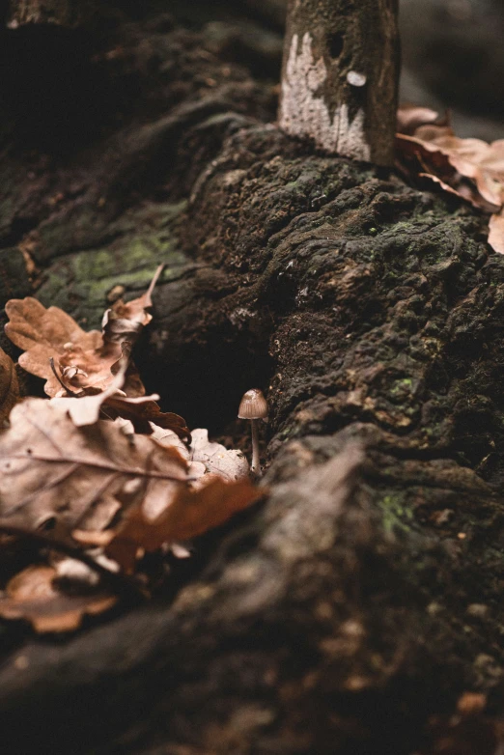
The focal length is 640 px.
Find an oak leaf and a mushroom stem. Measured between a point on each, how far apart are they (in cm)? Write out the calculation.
Oak leaf: at (78, 343), depth ≈ 27.0 cm
Mushroom stem: at (255, 448), depth ≈ 25.2 cm
Offset across the image ≈ 8.6 cm
Depth offset = 27.0 - 25.2 = 1.8 cm
Straight-line distance = √(offset across the image² + depth offset²) = √(8.6² + 1.8²) = 8.8 cm
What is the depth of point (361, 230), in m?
0.24
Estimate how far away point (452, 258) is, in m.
0.23
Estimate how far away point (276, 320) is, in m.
0.25
